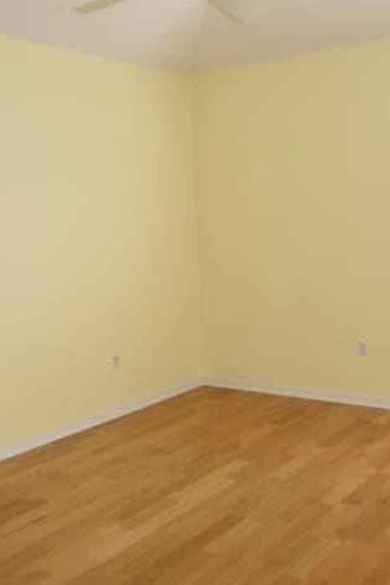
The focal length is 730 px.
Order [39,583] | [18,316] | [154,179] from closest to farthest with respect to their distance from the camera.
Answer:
1. [39,583]
2. [18,316]
3. [154,179]

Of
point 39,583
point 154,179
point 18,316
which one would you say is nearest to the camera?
point 39,583

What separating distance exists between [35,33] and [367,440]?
11.1 feet

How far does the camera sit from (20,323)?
4813mm

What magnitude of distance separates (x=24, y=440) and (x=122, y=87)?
270cm

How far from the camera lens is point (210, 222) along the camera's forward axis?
6271 mm

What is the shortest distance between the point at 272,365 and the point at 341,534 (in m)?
2.73

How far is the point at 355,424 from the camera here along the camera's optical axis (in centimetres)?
510

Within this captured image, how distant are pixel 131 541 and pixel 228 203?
338 cm

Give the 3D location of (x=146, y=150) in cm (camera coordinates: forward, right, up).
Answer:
(584, -38, 111)

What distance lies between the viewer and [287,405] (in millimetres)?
5696

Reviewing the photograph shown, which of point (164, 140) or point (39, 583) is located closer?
point (39, 583)

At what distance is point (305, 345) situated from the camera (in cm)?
584

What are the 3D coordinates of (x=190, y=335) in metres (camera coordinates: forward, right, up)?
(6.33, -0.04, -0.37)

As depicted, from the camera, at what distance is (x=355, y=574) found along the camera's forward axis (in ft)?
9.81

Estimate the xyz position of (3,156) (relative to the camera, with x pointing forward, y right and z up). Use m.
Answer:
(4.68, -1.21, 0.85)

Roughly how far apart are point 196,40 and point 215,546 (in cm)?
384

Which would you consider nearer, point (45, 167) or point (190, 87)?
point (45, 167)

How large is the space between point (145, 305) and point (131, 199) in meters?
0.83

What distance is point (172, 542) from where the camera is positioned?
133 inches

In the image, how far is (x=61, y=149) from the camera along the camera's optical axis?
16.7 feet

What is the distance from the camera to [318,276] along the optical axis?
5.71m

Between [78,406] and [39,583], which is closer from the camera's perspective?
[39,583]
